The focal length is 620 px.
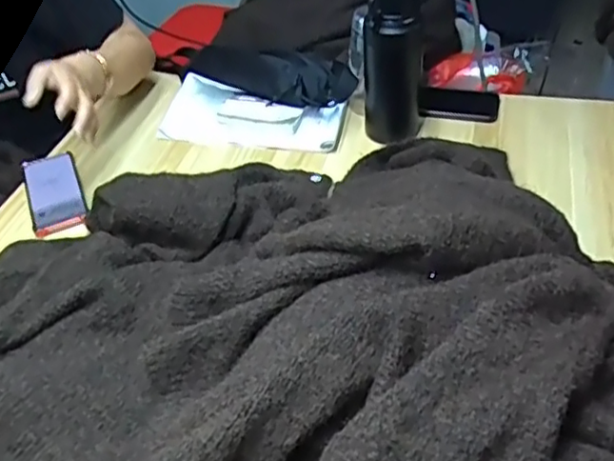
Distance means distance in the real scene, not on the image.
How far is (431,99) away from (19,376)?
2.289ft

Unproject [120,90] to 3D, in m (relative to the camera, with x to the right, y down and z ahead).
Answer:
(-0.309, -0.232, 1.026)

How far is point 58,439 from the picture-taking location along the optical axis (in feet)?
1.901

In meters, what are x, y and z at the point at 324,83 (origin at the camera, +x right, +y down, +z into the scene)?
(0.027, -0.234, 0.986)

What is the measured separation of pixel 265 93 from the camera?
100.6 centimetres

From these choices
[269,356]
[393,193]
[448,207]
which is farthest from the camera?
[393,193]

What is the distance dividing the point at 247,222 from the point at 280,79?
30.2 cm

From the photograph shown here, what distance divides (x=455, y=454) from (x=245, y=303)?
0.239 meters

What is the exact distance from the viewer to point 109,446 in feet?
1.876

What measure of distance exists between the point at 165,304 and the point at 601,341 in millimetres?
419

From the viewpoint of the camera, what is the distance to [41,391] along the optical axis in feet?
1.960

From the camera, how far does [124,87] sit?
1.027m

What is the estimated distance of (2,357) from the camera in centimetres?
63.7

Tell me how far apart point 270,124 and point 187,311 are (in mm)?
422

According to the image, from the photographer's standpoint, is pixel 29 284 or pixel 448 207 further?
pixel 29 284

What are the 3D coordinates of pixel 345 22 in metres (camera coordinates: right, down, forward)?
(0.064, -0.348, 1.039)

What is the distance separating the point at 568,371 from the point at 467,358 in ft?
0.233

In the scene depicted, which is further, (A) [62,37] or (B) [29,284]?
(A) [62,37]

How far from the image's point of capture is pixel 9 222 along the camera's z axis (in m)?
0.857

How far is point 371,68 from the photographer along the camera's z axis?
2.816ft

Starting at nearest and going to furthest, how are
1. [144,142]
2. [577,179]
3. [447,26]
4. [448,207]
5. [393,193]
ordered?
[448,207] → [393,193] → [577,179] → [144,142] → [447,26]

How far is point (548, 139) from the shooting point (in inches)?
34.91

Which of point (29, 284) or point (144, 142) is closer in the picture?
point (29, 284)
